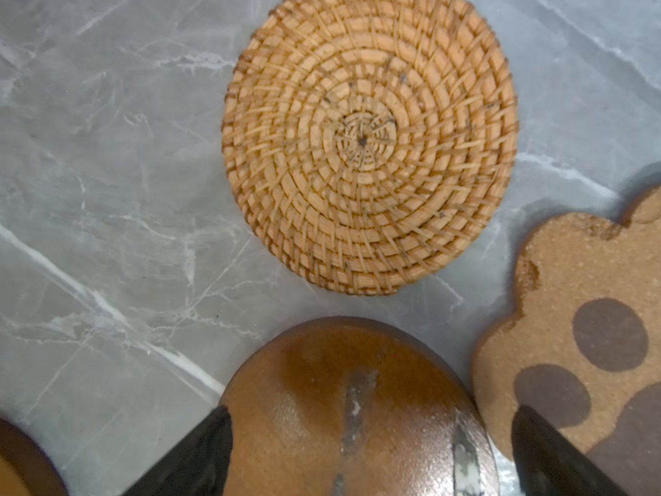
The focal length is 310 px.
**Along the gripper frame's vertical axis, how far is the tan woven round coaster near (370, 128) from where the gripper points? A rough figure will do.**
Up 0.07 m.

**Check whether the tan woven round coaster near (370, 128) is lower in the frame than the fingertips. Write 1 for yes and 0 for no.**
0.

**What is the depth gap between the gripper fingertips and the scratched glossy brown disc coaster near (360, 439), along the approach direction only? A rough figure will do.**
0.01 m.

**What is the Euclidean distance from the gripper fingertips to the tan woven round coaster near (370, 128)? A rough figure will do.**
0.09 m.

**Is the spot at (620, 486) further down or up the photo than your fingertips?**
Down.

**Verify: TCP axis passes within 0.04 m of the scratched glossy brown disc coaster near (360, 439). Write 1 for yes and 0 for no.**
1

